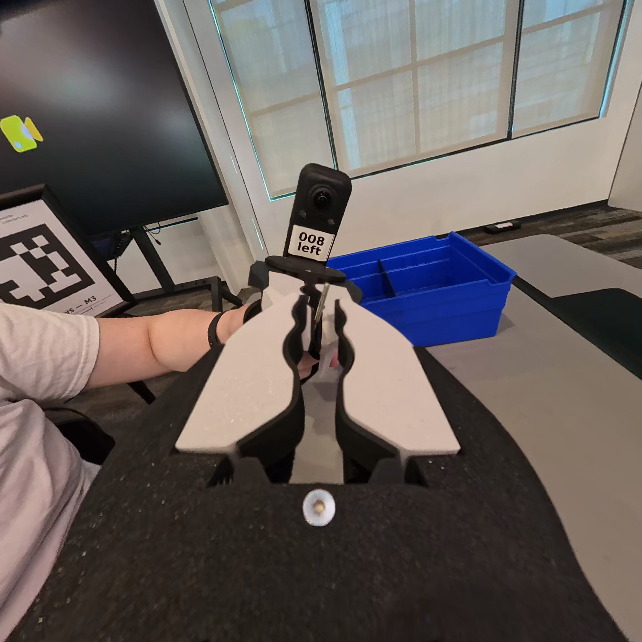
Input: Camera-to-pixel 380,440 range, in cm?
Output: 6.4 cm
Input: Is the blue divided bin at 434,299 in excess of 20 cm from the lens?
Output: Yes
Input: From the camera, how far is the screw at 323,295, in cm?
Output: 15.1 cm
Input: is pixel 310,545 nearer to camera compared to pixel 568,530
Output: Yes
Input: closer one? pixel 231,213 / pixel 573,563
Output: Pixel 573,563
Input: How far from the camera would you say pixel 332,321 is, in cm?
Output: 14.4 cm
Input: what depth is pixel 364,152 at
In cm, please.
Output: 249.9 cm
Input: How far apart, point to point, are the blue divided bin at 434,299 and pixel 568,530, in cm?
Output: 24.2 cm
